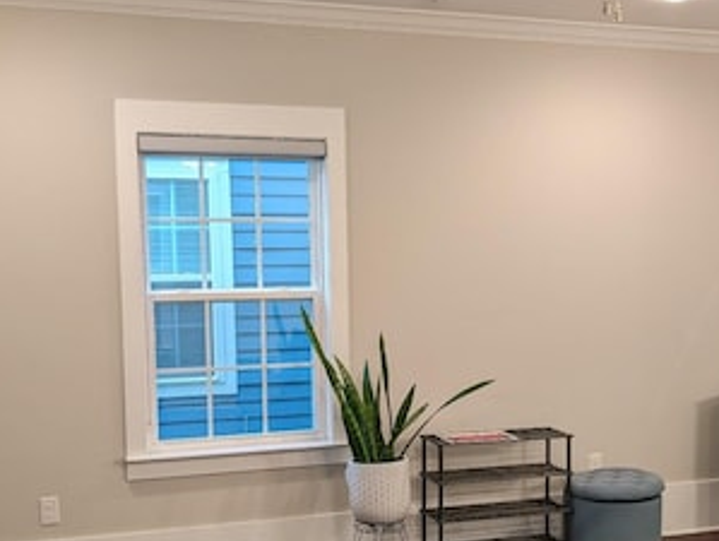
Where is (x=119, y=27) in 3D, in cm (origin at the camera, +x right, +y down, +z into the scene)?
(-102, -102, 467)

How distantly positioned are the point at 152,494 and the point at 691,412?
2844 millimetres

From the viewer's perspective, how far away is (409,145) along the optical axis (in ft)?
16.7

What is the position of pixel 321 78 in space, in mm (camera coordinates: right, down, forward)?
(-171, -867, 4943)

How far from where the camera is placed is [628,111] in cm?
543

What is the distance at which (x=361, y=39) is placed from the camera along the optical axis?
16.4 feet

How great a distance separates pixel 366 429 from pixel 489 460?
816 millimetres

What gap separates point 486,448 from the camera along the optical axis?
203 inches

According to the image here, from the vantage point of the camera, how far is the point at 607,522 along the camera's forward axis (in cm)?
490

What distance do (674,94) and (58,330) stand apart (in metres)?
3.27

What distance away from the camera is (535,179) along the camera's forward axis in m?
5.28

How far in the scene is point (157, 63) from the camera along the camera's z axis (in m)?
4.72

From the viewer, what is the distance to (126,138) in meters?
4.66

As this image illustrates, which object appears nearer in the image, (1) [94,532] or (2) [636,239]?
(1) [94,532]

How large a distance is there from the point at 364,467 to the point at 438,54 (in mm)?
1986

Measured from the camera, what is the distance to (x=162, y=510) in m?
4.72

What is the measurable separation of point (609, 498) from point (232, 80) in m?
2.59

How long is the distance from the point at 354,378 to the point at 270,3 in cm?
172

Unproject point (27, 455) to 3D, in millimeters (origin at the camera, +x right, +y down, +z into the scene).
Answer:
(-1424, 799, 4560)

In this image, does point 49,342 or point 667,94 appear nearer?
point 49,342
